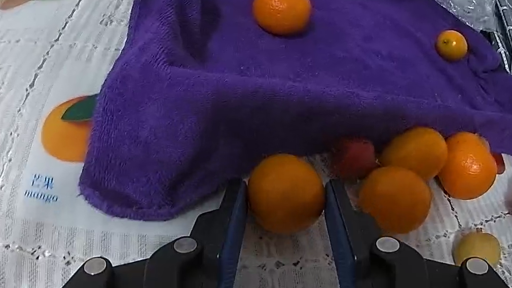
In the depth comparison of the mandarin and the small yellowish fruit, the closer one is the small yellowish fruit.
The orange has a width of 2.9 cm.
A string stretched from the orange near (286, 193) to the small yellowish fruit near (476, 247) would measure 11.4 cm.
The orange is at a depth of 10.9 cm.
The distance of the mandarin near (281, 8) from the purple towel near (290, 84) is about 8.2 cm.
